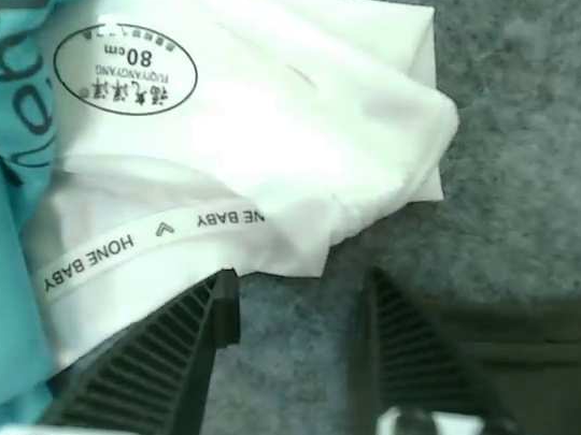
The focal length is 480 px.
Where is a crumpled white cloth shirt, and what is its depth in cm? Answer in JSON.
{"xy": [248, 127], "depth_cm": 12.0}
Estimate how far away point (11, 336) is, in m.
0.12
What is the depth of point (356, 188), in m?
0.12
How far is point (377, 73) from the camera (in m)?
0.12
